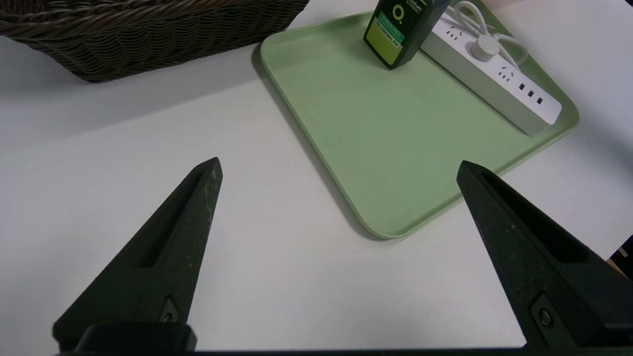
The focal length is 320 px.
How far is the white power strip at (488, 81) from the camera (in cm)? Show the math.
Physical span ≈ 5.6 cm
Edge pixels: (478, 94), (505, 60)
Span in the image = √((505 − 478)² + (94 − 60)²) = 43 px
Distance = focal length × physical span ÷ span in the image = 320 × 5.6 ÷ 43 = 41.7 cm
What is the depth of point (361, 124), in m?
0.36
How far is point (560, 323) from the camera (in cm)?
7.3
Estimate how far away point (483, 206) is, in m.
0.11
